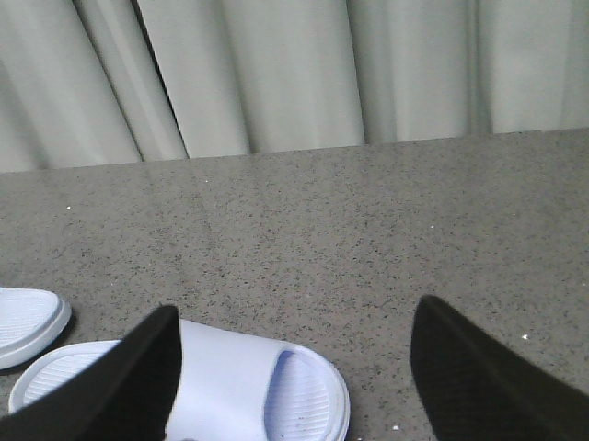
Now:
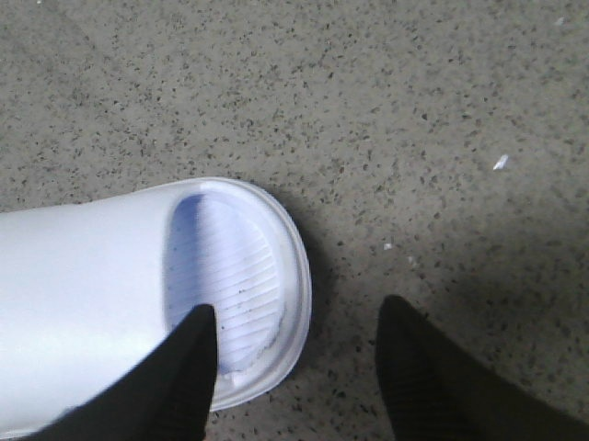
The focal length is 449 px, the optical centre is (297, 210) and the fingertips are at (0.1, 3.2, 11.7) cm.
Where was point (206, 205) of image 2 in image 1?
[293, 360]
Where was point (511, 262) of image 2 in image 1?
out of view
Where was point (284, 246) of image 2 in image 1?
[339, 396]
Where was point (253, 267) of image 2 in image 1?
[313, 406]
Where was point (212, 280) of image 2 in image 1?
[283, 407]
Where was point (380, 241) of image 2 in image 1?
[392, 423]
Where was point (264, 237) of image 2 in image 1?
[326, 389]
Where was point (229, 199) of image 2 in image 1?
[309, 361]
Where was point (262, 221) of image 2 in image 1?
[328, 379]
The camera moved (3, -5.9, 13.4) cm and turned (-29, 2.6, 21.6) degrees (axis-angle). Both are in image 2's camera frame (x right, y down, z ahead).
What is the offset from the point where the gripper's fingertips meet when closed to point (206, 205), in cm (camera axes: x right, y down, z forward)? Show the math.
Match in image 1: (293, 360)
Lens distortion: small
Without the rotation = (293, 360) rotated by (29, -2.6, -21.6) degrees = (284, 127)
Disparity in x = 284 - 206 = 78 px
Pixels from centre = 284 - 297 = -13 px
Depth = (focal length * move right - pixels from centre * move ahead) / disparity = (449 * 3 - (-13) * 13.4) / 78 = (1347 - (-174.2)) / 78 = 1521.2 / 78 = 19.5 cm
Right of the camera = (x - centre x) * depth / focal length = (206 - 297) * 19.5 / 449 = -4.0 cm
Down from the camera = (y - centre y) * depth / focal length = (205 - 210) * 19.5 / 449 = -0.2 cm
From the fingertips = (right, down, depth) - fingertips = (-4.0, -0.2, 19.5) - (0.1, 3.2, 11.7) = (-4.1, -3.4, 7.8) cm
Between the fingers? no
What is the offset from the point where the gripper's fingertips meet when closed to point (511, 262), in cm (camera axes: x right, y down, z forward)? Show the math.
Match in image 1: out of view, so can't triangulate
Depth: about 16.2 cm
Right of the camera = (x - centre x) * depth / focal length = (511 - 297) * 16.2 / 449 = 7.7 cm
Down from the camera = (y - centre y) * depth / focal length = (262 - 210) * 16.2 / 449 = 1.9 cm
From the fingertips = (right, down, depth) - fingertips = (7.7, 1.9, 16.2) - (0.1, 3.2, 11.7) = (7.6, -1.3, 4.5) cm
Between the fingers? no
